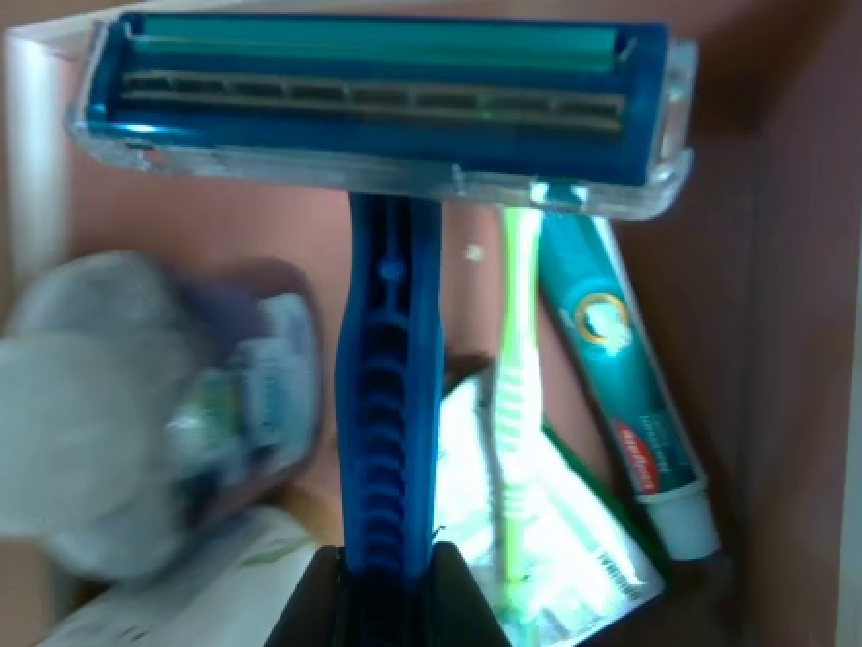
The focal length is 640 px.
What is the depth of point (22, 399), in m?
0.122
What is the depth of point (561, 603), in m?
0.193
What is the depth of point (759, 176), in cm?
18.6
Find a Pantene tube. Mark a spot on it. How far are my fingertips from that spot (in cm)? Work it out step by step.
Where the fingertips would meet: pixel (364, 578), depth ≈ 9.5 cm
Pantene tube: pixel (587, 290), depth ≈ 19.2 cm
Forward = object depth - fingertip depth = 19.2 - 9.5 = 9.7 cm
Right of the fingertips ≈ 6.7 cm
Down from the fingertips ≈ -5.3 cm
Distance = √(forward² + right² + down²) = √(9.7² + 6.7² + (-5.3)²) = 12.9 cm
